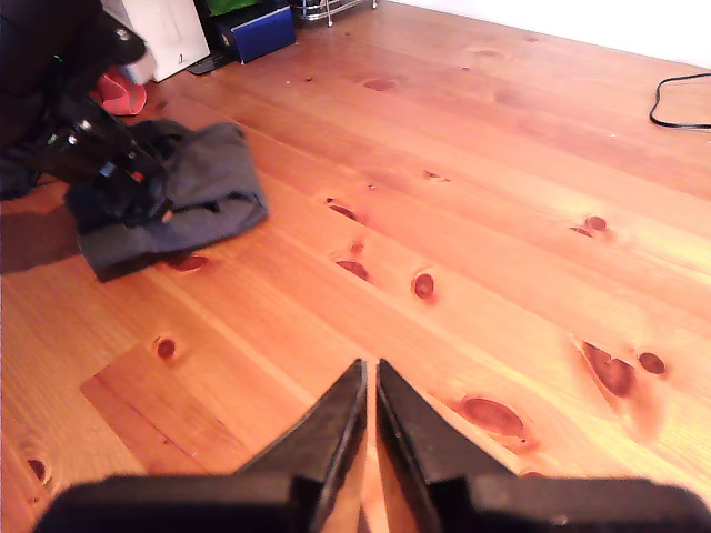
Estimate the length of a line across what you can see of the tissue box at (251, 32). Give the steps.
True size ≈ 9.8 cm
Edges: (222, 42), (291, 19)
Size in pixels = √((291 − 222)² + (42 − 19)²) = 73 px
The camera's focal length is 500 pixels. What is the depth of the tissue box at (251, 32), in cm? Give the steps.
Depth = focal length × true size / size in pixels = 500 × 9.8 / 73 = 67.1 cm
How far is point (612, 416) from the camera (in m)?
0.292
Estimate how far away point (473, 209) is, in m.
0.432
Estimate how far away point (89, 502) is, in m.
0.054
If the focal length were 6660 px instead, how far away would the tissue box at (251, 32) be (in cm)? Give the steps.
Depth = focal length × true size / size in pixels = 6660 × 9.8 / 73 = 894.1 cm
